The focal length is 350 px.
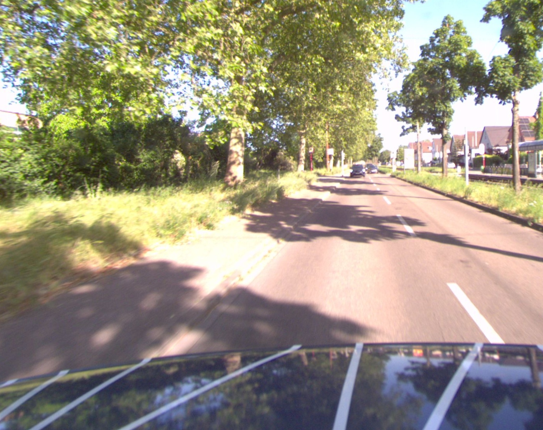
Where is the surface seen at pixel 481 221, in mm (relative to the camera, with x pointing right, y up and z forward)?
(5868, -284, 8914)

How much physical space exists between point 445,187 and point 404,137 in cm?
1425

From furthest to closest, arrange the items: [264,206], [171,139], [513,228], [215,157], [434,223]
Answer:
[215,157] > [171,139] > [264,206] > [434,223] > [513,228]

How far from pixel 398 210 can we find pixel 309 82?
5.73 metres

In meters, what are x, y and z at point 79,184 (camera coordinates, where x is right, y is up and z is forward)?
(-7.06, 1.31, 16.00)

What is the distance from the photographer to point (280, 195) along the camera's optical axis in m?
15.2

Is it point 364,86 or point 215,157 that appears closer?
point 364,86

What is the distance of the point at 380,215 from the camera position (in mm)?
11236

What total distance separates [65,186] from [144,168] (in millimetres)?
3630

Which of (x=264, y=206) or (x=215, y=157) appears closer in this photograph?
(x=264, y=206)

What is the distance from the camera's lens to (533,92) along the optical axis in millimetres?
10250

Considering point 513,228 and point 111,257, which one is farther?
point 513,228

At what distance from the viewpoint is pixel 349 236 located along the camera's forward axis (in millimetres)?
8030

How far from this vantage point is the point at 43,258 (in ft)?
17.8

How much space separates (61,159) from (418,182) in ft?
63.5

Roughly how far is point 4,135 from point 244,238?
963 centimetres

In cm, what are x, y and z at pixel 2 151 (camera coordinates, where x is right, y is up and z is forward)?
(-771, 205, 1279)

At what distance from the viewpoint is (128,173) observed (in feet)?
58.8

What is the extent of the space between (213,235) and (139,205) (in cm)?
368

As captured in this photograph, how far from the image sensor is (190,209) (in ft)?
31.6

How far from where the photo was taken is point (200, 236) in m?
8.69

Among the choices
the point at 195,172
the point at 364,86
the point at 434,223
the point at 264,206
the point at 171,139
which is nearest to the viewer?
the point at 434,223

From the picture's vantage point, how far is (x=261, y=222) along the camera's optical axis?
10551 mm
